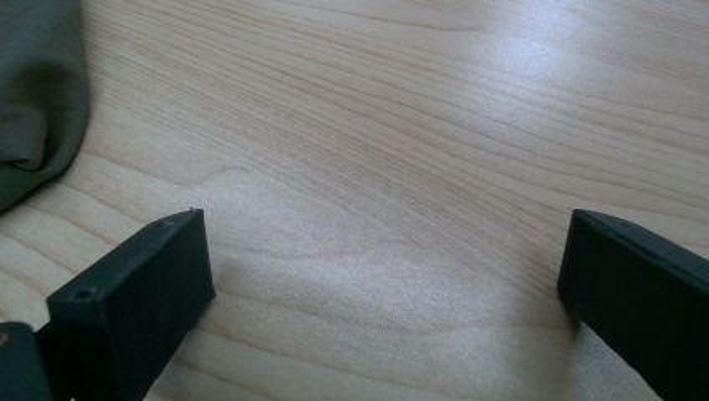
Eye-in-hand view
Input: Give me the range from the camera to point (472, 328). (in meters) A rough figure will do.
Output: Approximately 0.09 meters.
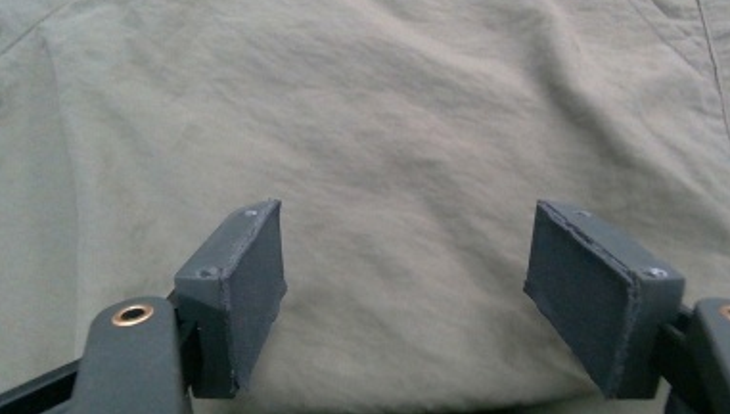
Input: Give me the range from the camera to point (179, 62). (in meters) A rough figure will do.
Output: Approximately 0.19 meters.
